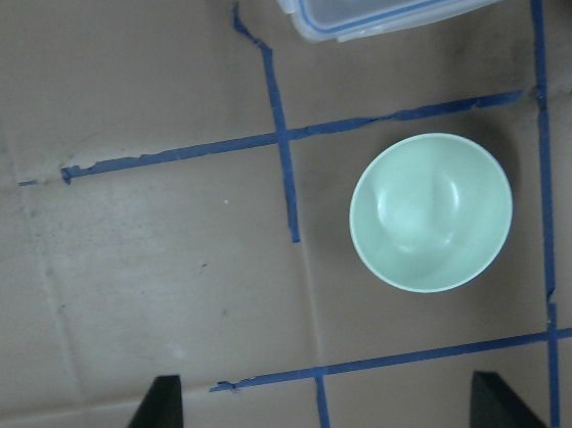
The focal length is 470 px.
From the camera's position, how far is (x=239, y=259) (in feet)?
1.509

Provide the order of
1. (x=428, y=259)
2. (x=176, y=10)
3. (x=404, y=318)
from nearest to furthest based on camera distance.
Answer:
(x=176, y=10) < (x=428, y=259) < (x=404, y=318)

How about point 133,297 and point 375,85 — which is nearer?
point 375,85

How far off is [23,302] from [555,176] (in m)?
0.529

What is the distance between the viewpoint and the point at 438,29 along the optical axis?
41.4 cm

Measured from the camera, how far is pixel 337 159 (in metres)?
0.440

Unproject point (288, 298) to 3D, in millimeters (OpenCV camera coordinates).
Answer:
(2, 84, 468)

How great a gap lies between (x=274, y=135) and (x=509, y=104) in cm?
21.6

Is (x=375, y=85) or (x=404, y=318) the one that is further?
(x=404, y=318)

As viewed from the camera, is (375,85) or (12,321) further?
(12,321)

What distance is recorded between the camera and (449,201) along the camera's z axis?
440 millimetres

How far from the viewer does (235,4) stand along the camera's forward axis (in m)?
0.411

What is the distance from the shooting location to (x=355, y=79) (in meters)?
0.424

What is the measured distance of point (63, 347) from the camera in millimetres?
481

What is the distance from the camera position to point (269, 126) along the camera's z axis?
43.3cm

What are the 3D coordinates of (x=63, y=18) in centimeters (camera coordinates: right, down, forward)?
(-19.5, -17.2, 41.5)

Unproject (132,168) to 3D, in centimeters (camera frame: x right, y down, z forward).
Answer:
(-14.3, -4.3, 44.2)

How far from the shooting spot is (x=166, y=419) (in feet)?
0.421

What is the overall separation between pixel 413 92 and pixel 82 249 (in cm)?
34.6

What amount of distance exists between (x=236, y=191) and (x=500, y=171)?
23.1 cm

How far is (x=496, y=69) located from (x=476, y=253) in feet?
0.546

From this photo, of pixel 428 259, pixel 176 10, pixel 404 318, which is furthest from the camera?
pixel 404 318

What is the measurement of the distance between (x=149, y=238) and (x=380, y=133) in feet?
0.785
